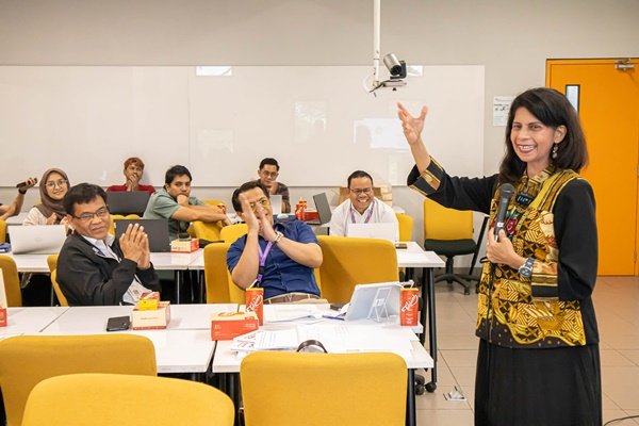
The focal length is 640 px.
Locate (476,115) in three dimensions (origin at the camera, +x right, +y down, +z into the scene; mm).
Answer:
(1761, -1093, 7160)

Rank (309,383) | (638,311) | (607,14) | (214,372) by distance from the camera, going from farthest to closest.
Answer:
1. (607,14)
2. (638,311)
3. (214,372)
4. (309,383)

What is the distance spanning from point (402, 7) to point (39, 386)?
634cm

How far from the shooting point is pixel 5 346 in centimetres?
198

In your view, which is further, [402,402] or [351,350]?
[351,350]

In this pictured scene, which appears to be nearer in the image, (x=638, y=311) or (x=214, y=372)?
(x=214, y=372)

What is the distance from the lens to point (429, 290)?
13.4 feet

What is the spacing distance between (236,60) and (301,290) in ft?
14.4

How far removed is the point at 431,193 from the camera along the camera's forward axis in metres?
2.29

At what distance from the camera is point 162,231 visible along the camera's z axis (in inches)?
176

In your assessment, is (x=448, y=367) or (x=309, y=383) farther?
(x=448, y=367)

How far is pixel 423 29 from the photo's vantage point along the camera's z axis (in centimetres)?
709

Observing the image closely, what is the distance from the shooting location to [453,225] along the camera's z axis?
6723 millimetres

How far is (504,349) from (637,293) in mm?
5248

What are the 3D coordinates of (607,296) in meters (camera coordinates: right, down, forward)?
(2.90, 0.84, 6.42)

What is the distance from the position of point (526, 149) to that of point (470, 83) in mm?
5387

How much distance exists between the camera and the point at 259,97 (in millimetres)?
7180

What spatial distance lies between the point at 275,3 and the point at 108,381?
244 inches

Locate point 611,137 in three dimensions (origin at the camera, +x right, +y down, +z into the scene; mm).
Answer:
(3305, -849, 7219)

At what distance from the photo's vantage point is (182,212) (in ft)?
17.5

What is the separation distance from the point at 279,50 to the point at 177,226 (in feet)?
8.71

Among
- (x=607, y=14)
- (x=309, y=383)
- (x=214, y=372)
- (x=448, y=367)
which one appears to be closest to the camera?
(x=309, y=383)

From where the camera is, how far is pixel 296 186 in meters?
7.27
